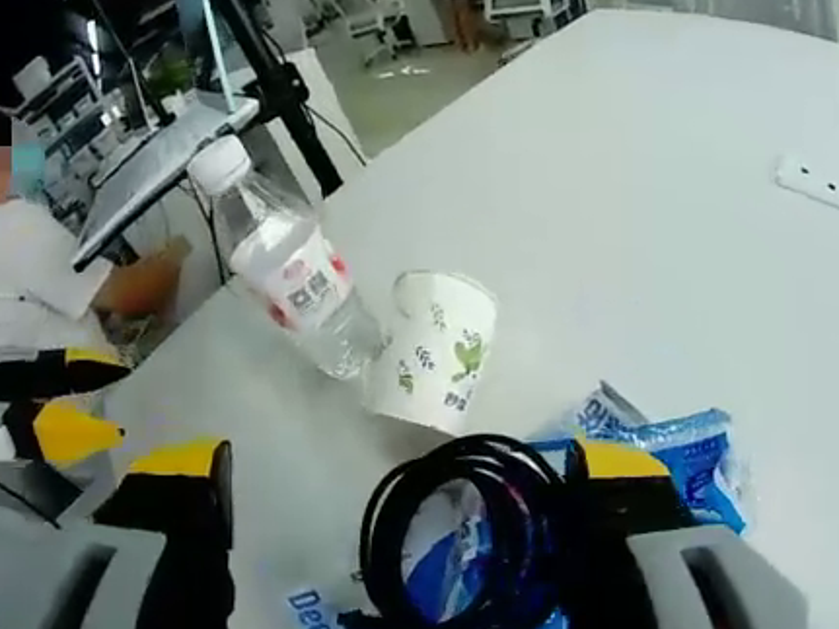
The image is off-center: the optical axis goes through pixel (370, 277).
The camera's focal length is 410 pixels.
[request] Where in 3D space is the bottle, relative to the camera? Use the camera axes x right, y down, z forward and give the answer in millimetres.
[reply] (-56, -3, 210)
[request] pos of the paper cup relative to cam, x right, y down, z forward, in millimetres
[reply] (16, 58, 193)
